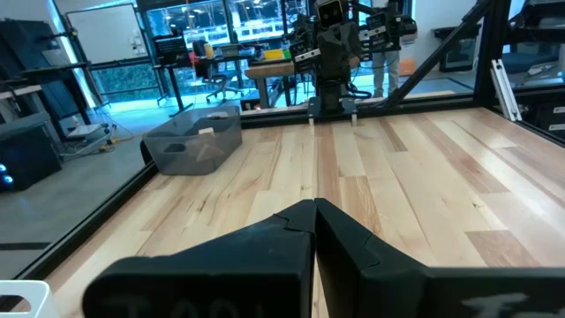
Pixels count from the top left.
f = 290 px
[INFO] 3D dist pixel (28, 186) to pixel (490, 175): 370 cm
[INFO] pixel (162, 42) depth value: 410 cm
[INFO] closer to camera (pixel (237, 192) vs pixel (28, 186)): pixel (237, 192)
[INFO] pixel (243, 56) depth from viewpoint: 382 cm
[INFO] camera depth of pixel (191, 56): 412 cm
